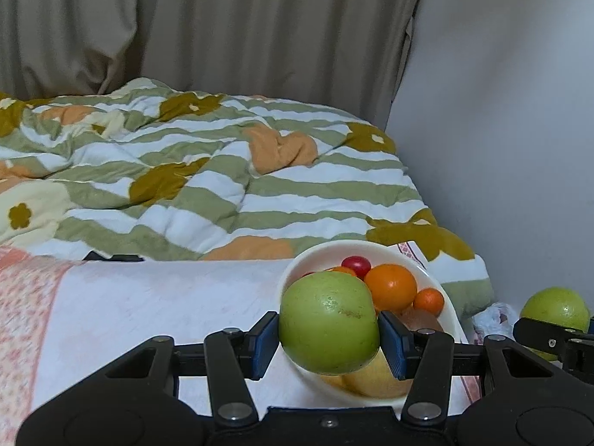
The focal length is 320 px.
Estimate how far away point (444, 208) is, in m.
1.021
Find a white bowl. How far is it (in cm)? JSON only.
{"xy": [327, 255], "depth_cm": 37.0}
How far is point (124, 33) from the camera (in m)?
0.780
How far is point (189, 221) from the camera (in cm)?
57.8
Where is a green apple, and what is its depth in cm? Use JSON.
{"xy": [327, 317], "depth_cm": 13.2}
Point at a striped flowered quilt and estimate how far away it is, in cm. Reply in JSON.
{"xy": [148, 169], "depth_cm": 69.9}
